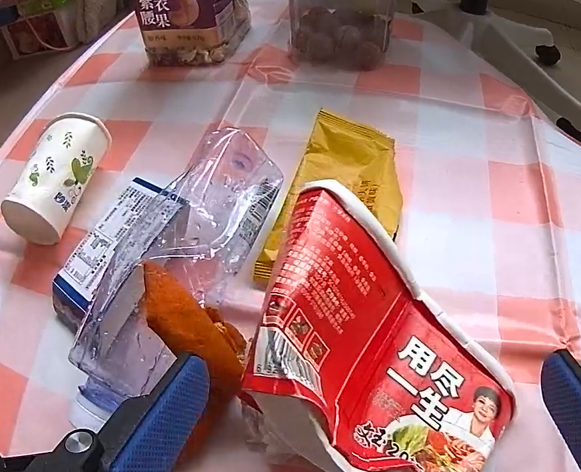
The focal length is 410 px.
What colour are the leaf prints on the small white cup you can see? Green
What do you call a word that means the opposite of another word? An antonym
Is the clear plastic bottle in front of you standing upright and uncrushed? No, the clear bottle is crushed and lying on its side.
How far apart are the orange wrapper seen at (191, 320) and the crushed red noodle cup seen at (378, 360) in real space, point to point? About 3.2 inches.
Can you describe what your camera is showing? Various bits of rubbish, including a crumpled food container, a plastic bottle, a wrapper and a small cup, lie on a checked tablecloth, with a couple of food packages further back.
